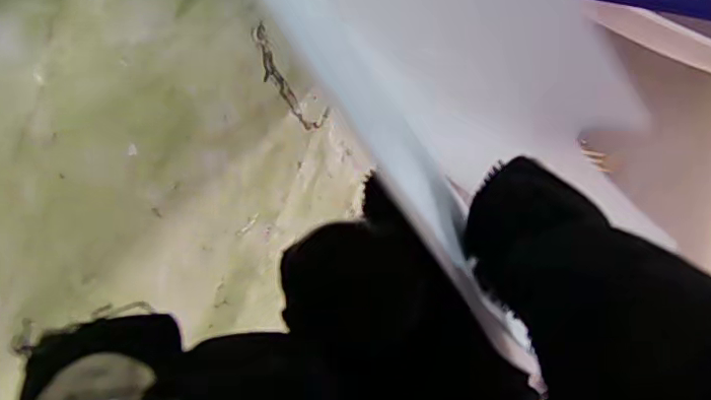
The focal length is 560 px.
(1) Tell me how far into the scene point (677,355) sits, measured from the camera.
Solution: About 6.7 cm.
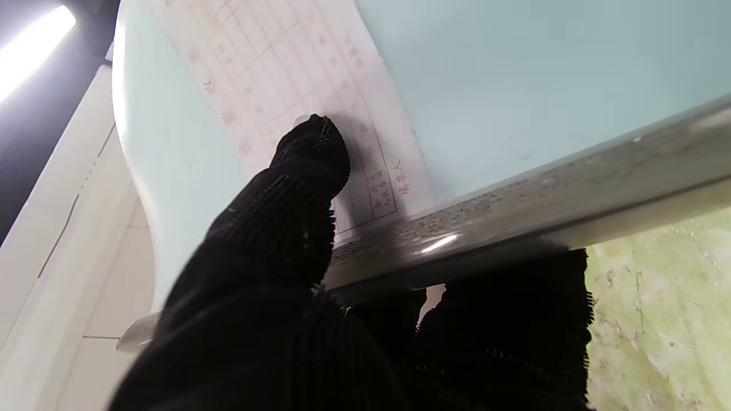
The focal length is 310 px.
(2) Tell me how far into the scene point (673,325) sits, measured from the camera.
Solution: About 19.7 cm.
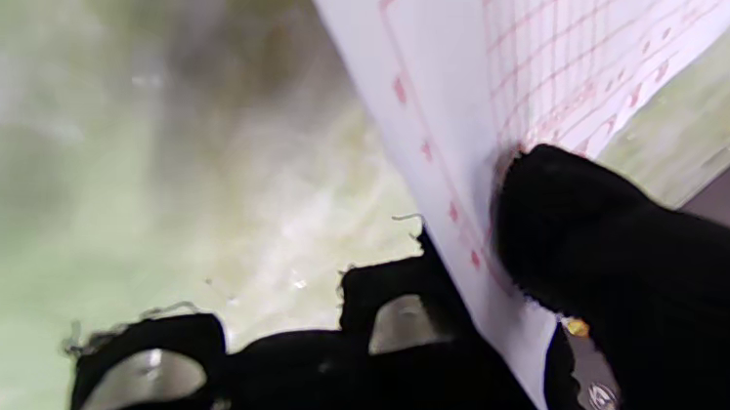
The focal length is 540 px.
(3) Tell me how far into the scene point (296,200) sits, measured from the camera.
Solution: About 13.7 cm.
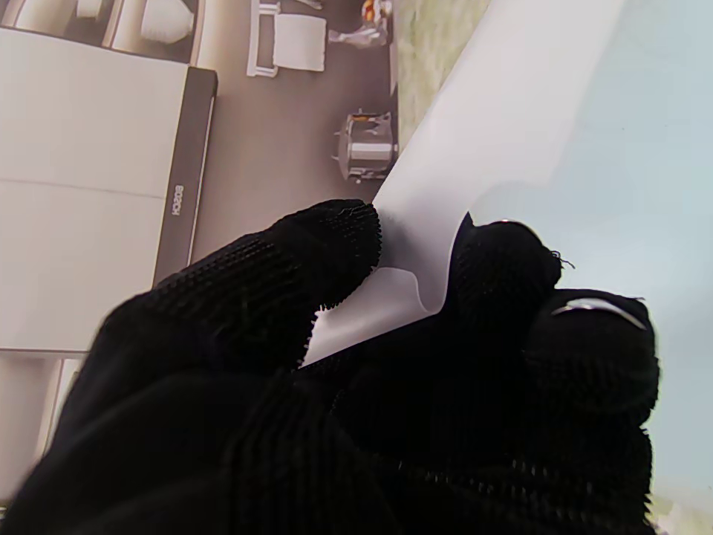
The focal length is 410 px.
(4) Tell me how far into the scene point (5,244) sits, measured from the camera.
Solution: About 55.5 cm.
